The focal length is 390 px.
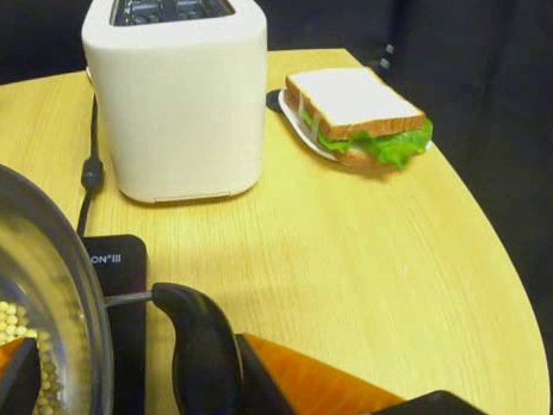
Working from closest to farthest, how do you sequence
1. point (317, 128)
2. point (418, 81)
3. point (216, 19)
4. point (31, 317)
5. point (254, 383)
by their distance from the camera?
1. point (254, 383)
2. point (31, 317)
3. point (216, 19)
4. point (317, 128)
5. point (418, 81)

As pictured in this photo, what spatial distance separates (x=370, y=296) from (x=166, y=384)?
15.3 cm

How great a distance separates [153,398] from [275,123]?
1.026ft

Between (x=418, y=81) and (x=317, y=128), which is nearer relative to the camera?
(x=317, y=128)

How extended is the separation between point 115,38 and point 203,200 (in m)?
0.17

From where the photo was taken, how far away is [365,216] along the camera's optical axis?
0.32 metres

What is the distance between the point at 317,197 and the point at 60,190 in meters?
0.23

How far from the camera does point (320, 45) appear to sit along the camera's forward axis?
75.0cm

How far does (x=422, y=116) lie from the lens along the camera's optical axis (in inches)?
13.55

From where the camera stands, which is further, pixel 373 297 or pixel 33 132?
pixel 33 132

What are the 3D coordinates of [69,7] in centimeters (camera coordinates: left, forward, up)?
(31.9, 48.9, 38.9)

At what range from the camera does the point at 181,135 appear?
251 millimetres

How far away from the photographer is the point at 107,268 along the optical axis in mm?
207

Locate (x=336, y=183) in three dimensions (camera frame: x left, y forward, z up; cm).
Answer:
(-5.5, 34.2, 2.3)

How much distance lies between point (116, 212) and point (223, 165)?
0.10m

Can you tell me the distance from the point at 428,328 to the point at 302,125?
242 millimetres

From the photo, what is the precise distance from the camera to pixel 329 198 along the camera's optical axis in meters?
0.33

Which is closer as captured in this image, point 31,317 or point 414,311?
point 31,317

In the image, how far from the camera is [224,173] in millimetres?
292

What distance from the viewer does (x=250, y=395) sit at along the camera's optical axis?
0.396 feet

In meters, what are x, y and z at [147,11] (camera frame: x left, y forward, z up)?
(0.099, 0.277, 0.194)

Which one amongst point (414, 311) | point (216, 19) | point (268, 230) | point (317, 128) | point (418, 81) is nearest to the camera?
point (216, 19)

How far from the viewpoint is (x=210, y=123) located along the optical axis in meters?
0.25
